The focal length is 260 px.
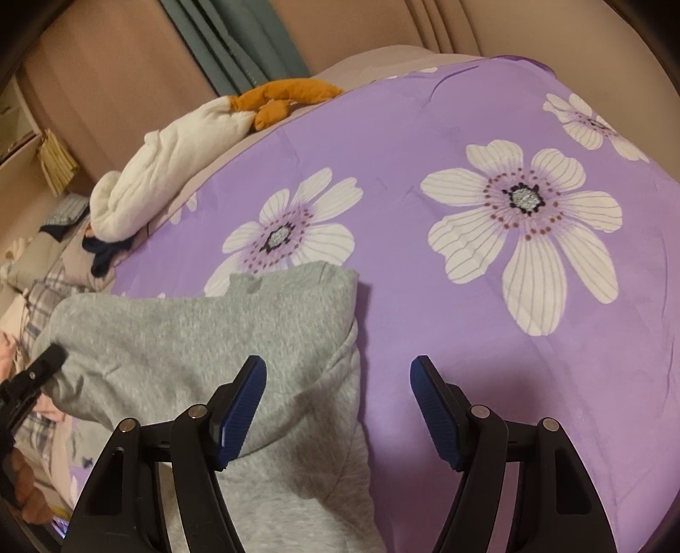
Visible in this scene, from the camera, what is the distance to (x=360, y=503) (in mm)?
117

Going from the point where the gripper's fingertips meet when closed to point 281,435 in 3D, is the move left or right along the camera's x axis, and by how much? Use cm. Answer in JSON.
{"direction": "left", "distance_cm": 3.8}

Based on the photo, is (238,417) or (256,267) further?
(256,267)

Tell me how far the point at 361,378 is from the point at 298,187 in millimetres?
316

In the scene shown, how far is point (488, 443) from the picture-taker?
0.189 ft

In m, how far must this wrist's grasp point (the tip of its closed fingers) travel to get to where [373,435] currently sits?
0.06

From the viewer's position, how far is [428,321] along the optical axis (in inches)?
6.97

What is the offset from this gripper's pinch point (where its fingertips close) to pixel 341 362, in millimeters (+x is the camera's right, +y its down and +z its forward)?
(1, 9, 38)

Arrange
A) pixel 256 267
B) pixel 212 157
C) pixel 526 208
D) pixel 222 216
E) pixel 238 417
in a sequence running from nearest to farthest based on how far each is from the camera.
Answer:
pixel 238 417 < pixel 526 208 < pixel 256 267 < pixel 222 216 < pixel 212 157

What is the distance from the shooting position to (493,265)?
0.18 m

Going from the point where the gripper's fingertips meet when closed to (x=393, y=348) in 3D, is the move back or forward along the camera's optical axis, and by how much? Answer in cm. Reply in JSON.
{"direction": "forward", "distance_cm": 4.8}

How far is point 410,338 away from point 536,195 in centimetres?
19.7

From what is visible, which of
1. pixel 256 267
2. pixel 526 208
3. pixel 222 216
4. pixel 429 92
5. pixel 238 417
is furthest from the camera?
pixel 222 216

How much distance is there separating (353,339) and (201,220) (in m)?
0.47

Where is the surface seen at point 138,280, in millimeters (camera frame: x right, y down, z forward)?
(-482, -29, 497)

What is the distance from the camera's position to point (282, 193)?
0.39m

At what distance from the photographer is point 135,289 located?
0.48 metres

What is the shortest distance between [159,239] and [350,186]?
1.739 ft

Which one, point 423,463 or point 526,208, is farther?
point 526,208

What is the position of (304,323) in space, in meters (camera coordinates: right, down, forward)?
(-0.025, 0.021, 0.183)

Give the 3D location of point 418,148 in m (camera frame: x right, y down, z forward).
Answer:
(0.109, -0.198, 0.311)

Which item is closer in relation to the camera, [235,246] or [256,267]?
[256,267]

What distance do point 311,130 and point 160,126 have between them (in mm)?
1162

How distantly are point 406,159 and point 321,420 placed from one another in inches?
12.48

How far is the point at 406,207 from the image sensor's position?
255mm

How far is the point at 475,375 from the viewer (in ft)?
0.47

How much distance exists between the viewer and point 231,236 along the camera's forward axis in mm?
384
